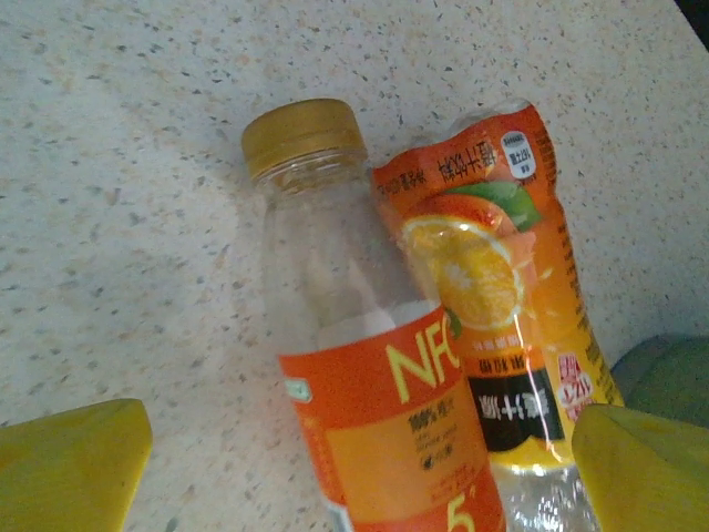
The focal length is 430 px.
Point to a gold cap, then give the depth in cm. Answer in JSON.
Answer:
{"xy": [306, 140], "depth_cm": 12.9}

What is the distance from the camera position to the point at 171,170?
0.494ft

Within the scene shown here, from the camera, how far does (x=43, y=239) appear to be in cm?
13.3

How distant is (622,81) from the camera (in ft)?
0.875

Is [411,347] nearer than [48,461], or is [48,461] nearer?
[48,461]

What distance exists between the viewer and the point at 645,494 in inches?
2.84

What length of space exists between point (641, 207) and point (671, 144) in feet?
0.191

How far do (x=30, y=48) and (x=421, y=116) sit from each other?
0.147 m

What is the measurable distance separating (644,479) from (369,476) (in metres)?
0.072

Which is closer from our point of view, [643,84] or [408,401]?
[408,401]

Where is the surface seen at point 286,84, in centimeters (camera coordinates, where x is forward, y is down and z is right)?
(17.0, -7.2, -2.7)

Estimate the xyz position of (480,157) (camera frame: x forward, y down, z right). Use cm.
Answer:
(13.5, -3.4, 3.9)

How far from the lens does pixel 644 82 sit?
0.277 m

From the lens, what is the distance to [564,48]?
244 mm

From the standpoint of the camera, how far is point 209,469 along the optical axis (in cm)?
15.2

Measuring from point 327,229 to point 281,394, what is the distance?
0.230ft

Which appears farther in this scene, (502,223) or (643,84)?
(643,84)

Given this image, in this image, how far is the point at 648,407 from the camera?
0.220m
